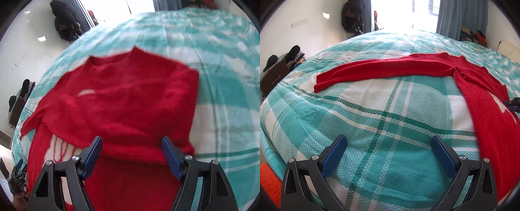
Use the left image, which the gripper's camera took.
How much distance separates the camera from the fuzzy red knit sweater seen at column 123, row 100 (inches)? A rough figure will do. 6 in.
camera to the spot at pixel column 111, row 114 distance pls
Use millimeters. 144 mm.
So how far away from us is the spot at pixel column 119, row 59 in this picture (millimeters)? 211 mm.
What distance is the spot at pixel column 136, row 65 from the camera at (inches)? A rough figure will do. 7 in.
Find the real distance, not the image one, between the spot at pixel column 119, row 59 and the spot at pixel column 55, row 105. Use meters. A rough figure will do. 0.20 m.
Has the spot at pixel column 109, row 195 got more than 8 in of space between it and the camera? No.
